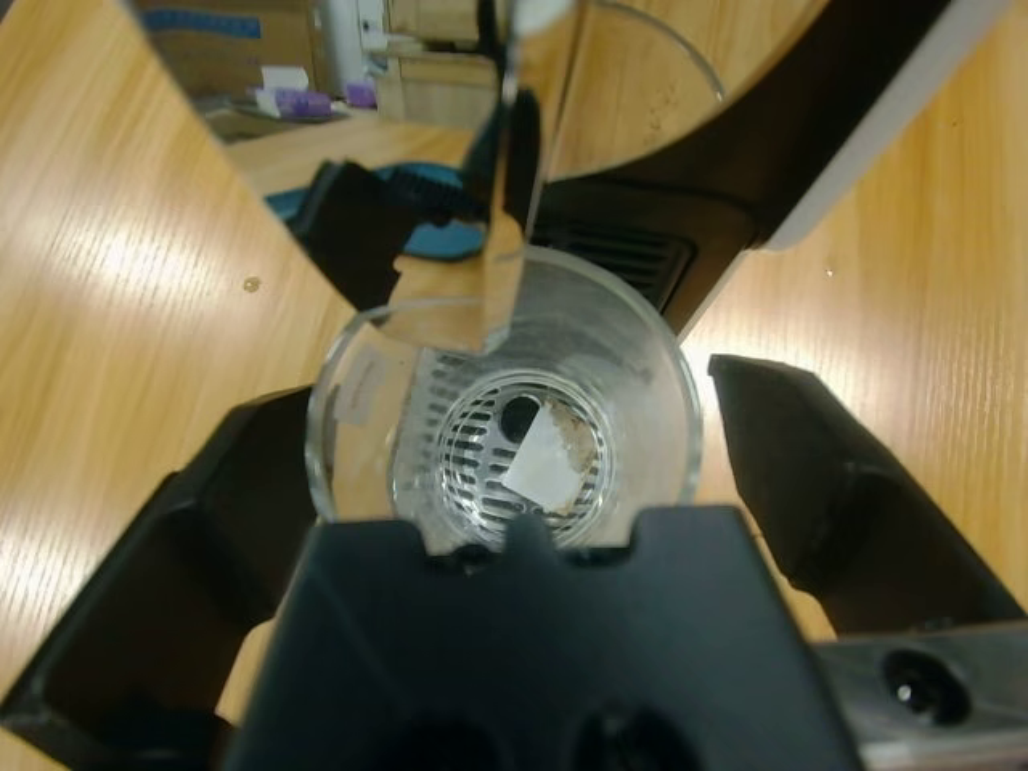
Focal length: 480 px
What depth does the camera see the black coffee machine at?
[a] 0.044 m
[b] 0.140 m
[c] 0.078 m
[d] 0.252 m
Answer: c
